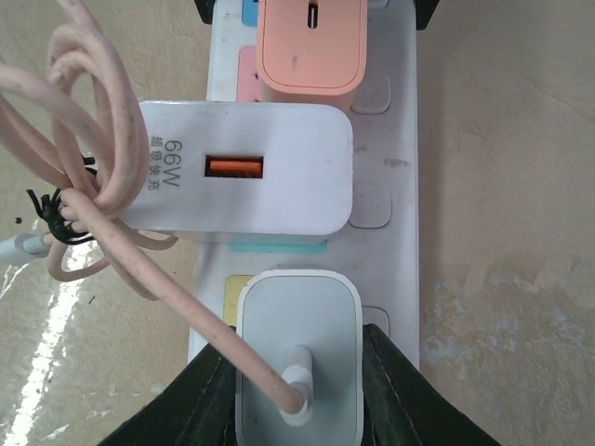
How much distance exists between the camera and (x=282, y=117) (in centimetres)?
8.2

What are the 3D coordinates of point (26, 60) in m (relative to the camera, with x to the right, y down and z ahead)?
(-0.139, -0.082, 0.184)

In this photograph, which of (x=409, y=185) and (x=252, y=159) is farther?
(x=409, y=185)

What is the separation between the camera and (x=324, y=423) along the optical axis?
0.267 ft

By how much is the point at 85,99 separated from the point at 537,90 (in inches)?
10.05

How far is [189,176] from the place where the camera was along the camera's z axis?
8.0 cm

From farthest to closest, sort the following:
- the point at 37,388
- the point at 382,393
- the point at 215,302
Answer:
the point at 37,388
the point at 215,302
the point at 382,393

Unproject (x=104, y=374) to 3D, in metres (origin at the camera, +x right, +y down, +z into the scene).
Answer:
(-0.087, 0.069, 0.161)

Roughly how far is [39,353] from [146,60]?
151 mm

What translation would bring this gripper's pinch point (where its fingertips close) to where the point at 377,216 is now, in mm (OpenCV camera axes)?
(28, -35, 34)

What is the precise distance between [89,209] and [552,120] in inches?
9.73

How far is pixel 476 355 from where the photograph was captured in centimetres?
18.2

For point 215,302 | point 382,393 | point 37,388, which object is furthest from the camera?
point 37,388

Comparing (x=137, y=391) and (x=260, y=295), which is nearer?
(x=260, y=295)

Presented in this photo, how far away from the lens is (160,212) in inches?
3.09

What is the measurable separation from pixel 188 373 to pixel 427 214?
156 millimetres

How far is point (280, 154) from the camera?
82 millimetres

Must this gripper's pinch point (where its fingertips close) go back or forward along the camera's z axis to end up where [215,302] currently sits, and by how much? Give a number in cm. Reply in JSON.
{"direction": "forward", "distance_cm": 3.0}

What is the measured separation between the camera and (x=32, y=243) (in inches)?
3.37

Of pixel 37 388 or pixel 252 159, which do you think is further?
pixel 37 388

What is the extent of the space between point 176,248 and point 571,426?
0.215 meters

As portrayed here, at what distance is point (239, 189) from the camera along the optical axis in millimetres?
80

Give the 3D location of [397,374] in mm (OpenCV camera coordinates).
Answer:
(19, 30, 70)

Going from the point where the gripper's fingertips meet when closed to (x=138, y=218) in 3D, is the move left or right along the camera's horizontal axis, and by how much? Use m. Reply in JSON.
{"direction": "left", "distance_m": 0.035}

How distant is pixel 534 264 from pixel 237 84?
7.02 inches

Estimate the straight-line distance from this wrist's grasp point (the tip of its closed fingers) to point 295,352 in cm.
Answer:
1.4

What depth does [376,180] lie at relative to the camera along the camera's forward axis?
131 mm
